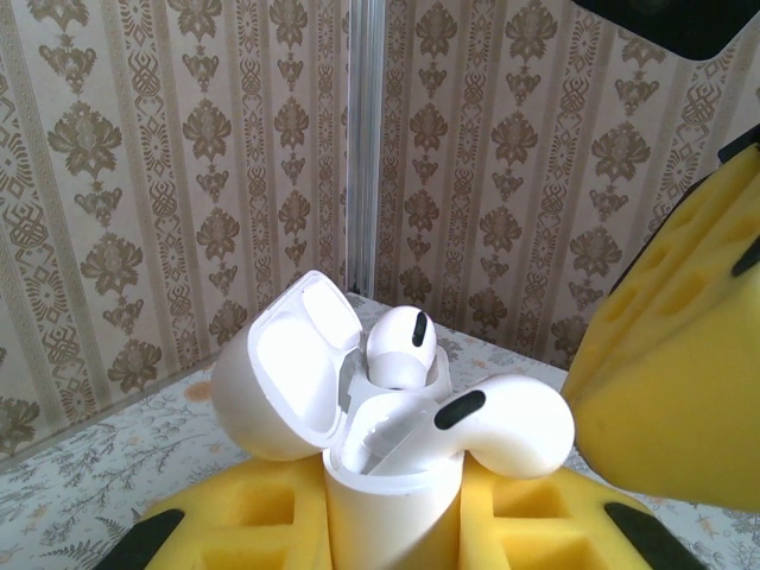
The distance from the camera to the worktop located at (71, 487) is 43.2 centimeters.
The z-distance from the camera to the lid located at (291, 380) is 7.4 centimeters.
Of the two, the white charging case located at (386, 492) and the seated earbud located at (398, 344), the one nearest the camera is the white charging case.
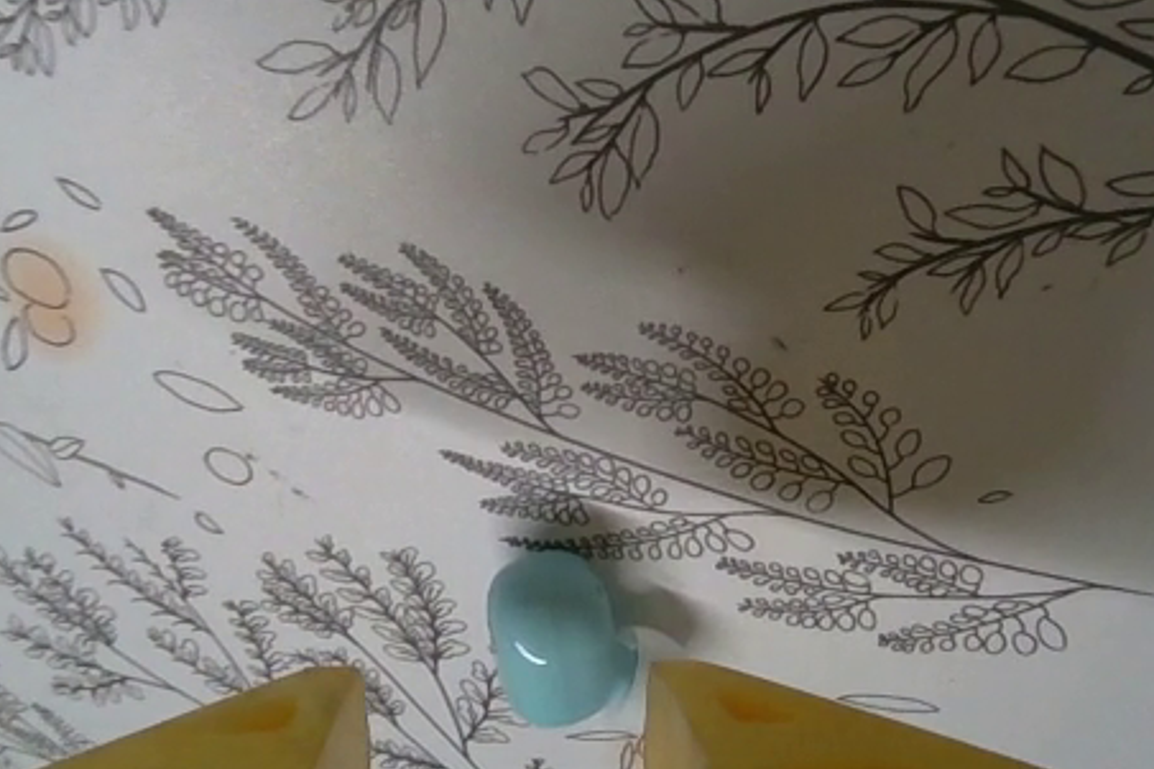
The distance from the camera to the table located at (440, 103) is 9.3 centimeters.
The z-distance from the camera to the earbud located at (560, 637) is 11.0 centimeters.
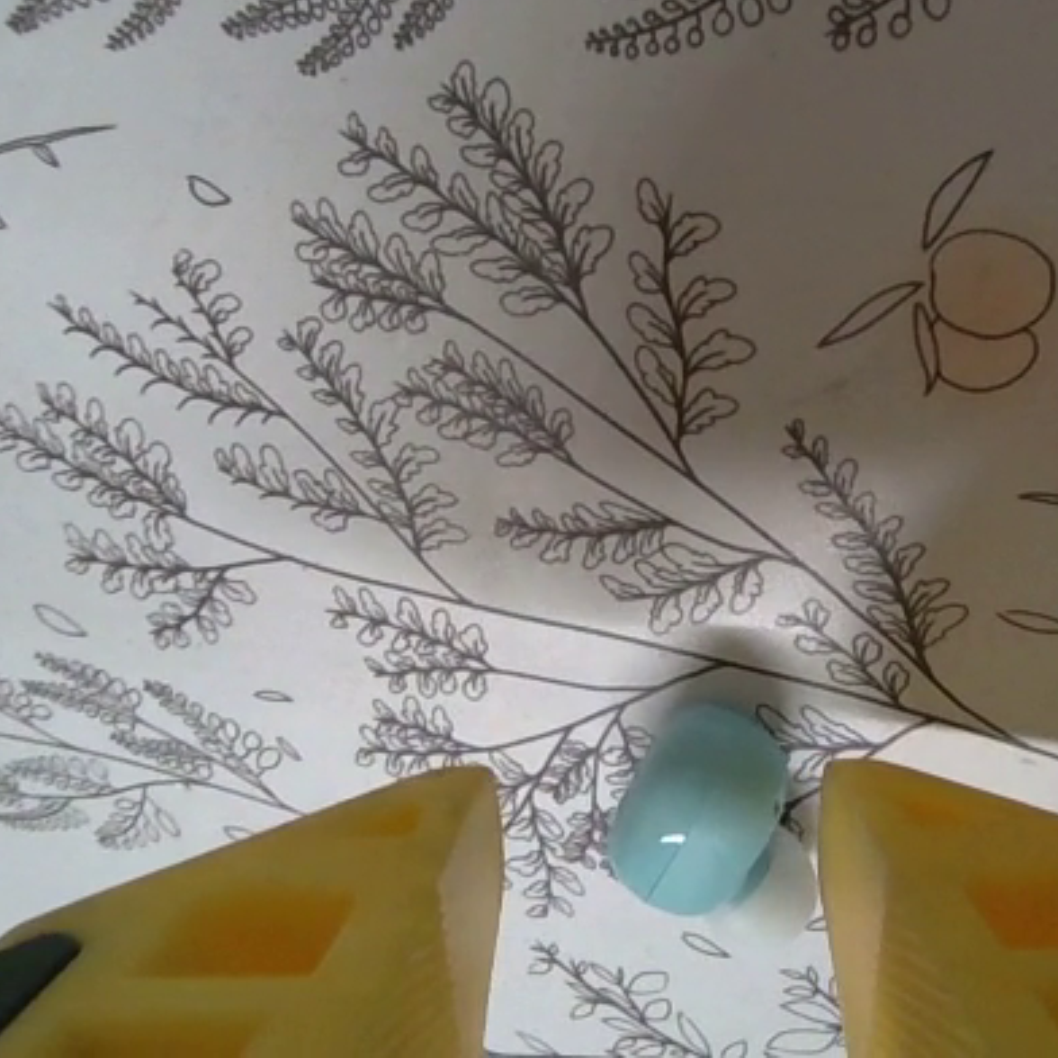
The distance from the camera to the loose teal earbud located at (700, 797) is 9.9 centimeters.
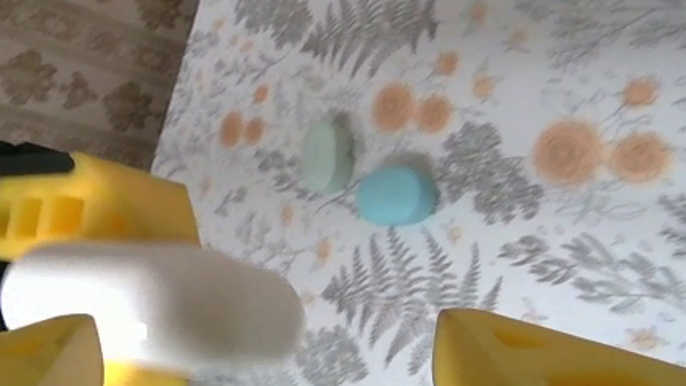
The distance from the camera to the charging case located at (396, 195) is 44.6 centimeters.
